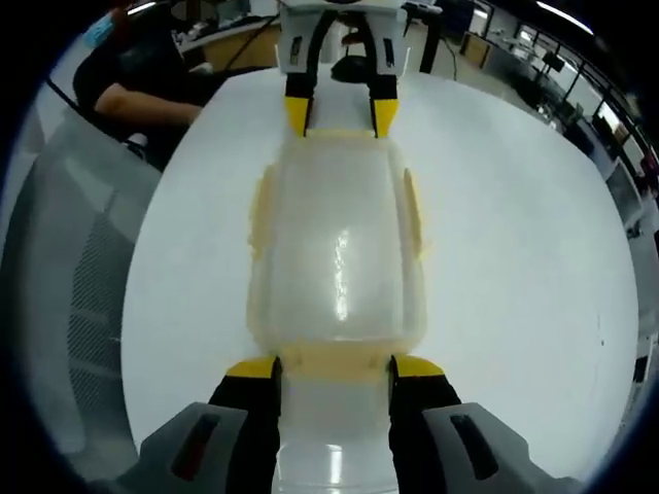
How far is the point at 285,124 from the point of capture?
201mm

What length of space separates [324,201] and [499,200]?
0.571 ft

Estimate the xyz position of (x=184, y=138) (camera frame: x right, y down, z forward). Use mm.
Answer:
(-192, -149, 205)

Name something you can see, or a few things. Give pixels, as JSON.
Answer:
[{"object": "seated person", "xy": [144, 87]}]

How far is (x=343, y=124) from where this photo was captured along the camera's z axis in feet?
0.65

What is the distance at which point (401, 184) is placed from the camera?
167 mm

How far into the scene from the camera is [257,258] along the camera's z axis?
0.14 meters

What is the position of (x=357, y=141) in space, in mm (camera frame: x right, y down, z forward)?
(24, -106, 186)

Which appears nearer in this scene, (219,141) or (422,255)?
(422,255)

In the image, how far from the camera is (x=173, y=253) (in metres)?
0.15

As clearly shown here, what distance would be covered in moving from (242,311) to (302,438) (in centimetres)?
9.6

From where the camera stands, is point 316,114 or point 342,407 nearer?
point 342,407

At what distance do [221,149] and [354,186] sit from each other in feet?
0.48

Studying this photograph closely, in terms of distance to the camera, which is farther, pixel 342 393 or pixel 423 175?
pixel 423 175

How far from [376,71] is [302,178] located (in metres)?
0.11

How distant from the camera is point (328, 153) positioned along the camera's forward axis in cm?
17.9

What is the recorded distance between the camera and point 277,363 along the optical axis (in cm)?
9.3

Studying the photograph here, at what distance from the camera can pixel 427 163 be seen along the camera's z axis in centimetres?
17.9
